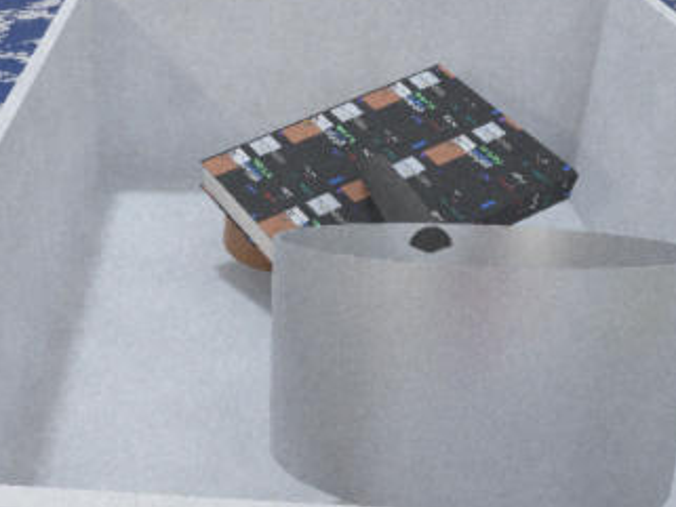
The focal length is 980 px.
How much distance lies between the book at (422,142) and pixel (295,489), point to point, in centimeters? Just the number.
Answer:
29.8
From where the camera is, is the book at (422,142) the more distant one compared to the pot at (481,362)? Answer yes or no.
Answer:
yes
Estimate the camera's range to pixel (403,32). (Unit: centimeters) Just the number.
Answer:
80.7
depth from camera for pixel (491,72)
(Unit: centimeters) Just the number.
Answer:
82.9
